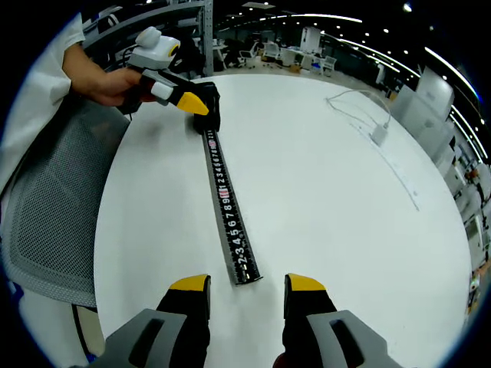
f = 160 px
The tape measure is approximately 27 millimeters in width.
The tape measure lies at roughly 150 millimeters from the camera.
